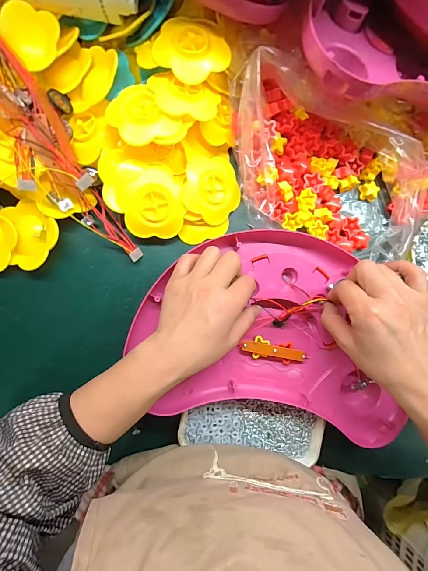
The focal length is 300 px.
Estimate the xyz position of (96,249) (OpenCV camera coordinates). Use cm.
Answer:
(-14.3, -4.3, 35.9)

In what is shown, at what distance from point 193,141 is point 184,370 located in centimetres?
26.1

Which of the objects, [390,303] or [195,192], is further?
[195,192]

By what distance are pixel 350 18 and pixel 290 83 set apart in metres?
0.09

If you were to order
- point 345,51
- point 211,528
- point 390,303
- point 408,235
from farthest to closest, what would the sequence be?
point 408,235 → point 345,51 → point 390,303 → point 211,528

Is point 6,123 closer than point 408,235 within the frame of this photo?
Yes

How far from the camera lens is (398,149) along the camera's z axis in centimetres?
36.6

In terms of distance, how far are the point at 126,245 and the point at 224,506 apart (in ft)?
0.91

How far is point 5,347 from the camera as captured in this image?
1.169 ft

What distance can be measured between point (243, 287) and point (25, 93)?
0.31 m

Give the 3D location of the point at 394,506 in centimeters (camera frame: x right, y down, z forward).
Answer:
(55.2, 67.7, 90.5)

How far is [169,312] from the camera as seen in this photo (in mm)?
298

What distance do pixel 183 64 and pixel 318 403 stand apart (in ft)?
1.34

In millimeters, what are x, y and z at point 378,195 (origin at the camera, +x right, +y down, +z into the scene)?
(228, -125, 409)

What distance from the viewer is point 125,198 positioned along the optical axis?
33.7 cm

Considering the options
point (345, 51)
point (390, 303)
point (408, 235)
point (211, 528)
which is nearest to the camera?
point (211, 528)

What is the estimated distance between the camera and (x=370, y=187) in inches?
15.75

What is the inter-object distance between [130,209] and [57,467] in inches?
10.17

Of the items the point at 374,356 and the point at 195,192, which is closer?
the point at 374,356

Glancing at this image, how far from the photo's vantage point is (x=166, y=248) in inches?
14.89

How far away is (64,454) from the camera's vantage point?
0.822ft

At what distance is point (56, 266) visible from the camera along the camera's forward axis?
36.0 centimetres

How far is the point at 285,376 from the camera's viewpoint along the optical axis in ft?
1.18
